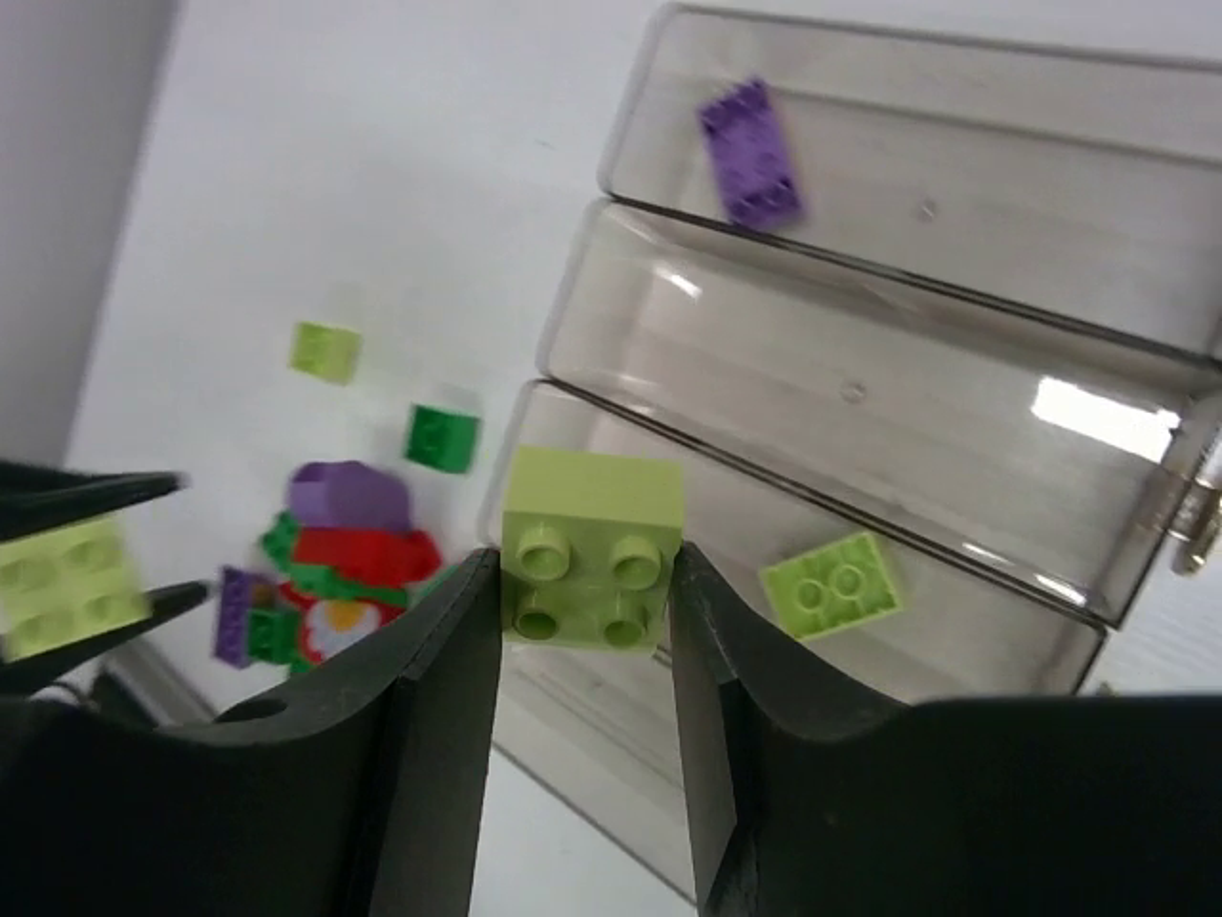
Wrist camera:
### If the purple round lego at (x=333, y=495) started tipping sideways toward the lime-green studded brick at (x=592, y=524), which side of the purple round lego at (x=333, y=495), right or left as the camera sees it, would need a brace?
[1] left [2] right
2

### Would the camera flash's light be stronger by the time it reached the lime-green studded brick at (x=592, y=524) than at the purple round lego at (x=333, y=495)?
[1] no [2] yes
2

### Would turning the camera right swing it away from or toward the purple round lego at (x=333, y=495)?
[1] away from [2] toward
1

